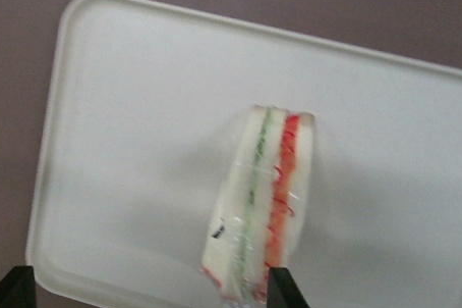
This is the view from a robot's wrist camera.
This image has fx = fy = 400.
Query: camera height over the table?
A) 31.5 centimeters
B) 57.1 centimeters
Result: A) 31.5 centimeters
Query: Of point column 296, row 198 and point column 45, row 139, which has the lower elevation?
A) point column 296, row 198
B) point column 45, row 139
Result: B) point column 45, row 139
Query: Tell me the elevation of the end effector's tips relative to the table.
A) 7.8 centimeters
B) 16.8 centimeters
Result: B) 16.8 centimeters
